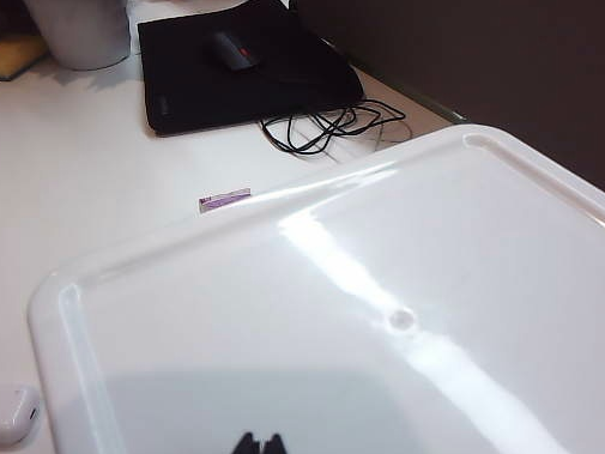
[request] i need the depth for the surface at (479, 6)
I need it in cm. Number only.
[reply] 56.5
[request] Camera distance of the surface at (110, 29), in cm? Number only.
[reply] 83.7
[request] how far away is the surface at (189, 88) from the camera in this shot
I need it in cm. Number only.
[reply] 74.7
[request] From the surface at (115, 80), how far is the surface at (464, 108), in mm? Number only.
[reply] 510
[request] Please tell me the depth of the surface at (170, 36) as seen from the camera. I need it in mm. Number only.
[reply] 884
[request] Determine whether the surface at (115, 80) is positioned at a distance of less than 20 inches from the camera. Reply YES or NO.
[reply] NO
